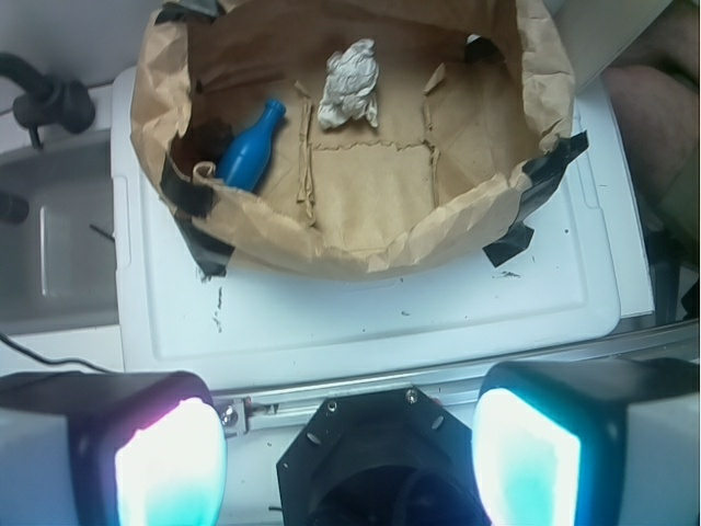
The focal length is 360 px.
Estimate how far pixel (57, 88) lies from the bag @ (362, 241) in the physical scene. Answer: About 31.9 cm, straight-line.
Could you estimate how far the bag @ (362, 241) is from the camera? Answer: I'd estimate 29.7 cm.
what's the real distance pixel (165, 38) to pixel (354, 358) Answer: I get 25.7 cm.
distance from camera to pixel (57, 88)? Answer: It's about 31.2 cm away.
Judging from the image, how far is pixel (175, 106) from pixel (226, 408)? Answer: 22.7 cm or so.
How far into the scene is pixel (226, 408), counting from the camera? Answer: 29.3 cm from the camera.
